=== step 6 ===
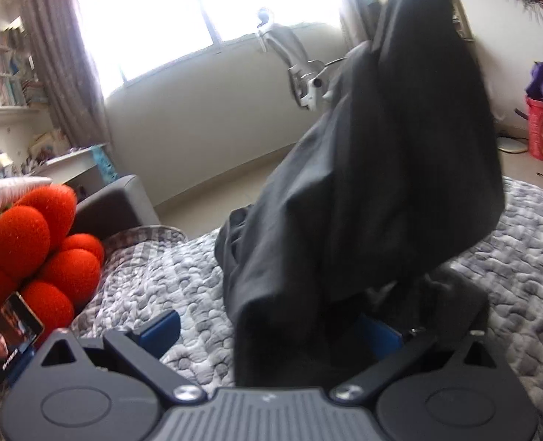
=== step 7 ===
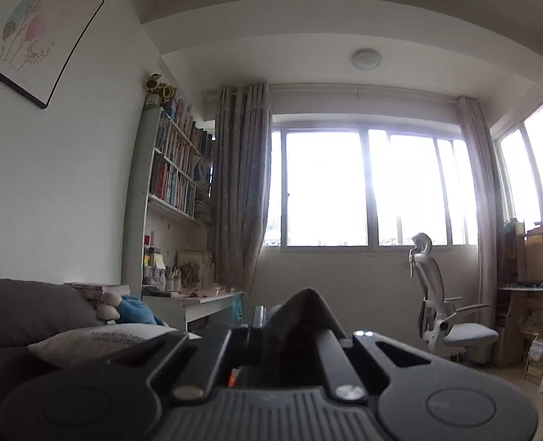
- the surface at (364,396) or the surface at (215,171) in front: The surface at (364,396).
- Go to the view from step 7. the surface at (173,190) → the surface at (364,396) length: 1.74 m.
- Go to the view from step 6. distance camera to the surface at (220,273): 0.33 m.
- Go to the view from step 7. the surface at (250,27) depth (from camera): 1.59 m.
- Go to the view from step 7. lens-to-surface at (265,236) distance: 2.38 m.
